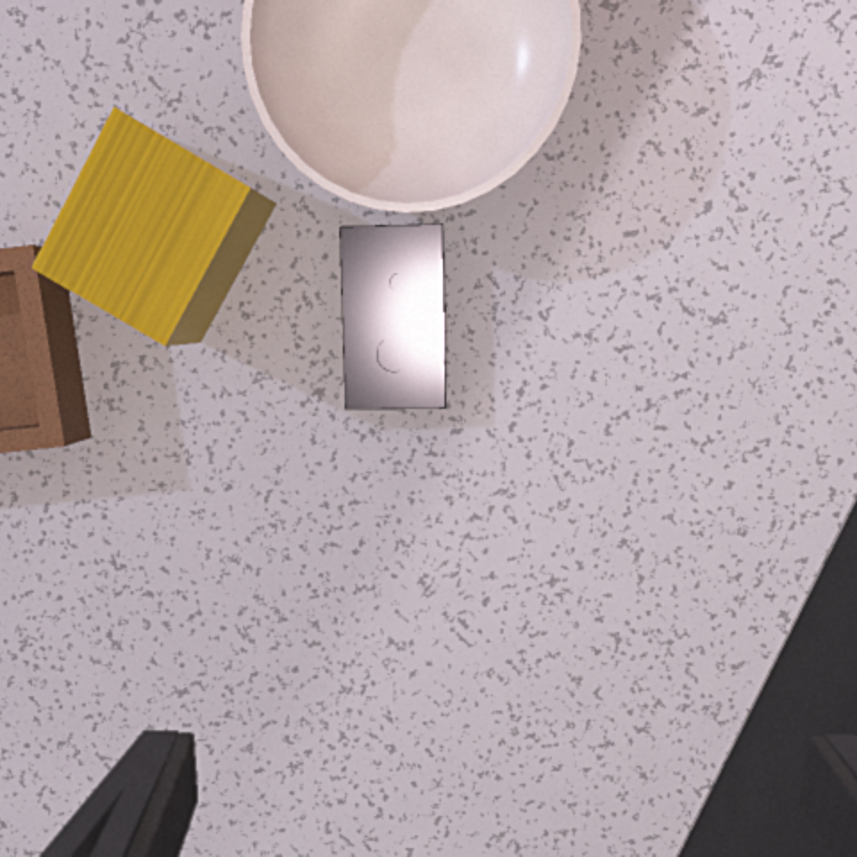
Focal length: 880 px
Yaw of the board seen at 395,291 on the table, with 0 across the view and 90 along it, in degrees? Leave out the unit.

89

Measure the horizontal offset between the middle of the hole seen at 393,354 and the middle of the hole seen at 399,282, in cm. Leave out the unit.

2.7

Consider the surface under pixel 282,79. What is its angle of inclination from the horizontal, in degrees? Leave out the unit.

49

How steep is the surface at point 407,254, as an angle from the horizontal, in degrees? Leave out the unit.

0

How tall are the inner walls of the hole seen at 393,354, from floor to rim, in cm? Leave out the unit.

0.3

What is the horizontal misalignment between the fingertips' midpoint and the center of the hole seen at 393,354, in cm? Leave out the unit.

4.4

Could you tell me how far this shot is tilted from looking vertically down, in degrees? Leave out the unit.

8

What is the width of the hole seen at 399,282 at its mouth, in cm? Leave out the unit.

0.7

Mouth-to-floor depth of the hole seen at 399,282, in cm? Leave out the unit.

0.4

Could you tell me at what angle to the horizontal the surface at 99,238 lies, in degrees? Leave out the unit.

0

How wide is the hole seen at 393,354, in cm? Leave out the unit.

1.3

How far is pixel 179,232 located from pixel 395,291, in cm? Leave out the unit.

8.1

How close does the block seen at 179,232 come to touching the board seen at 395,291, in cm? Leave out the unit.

2.7

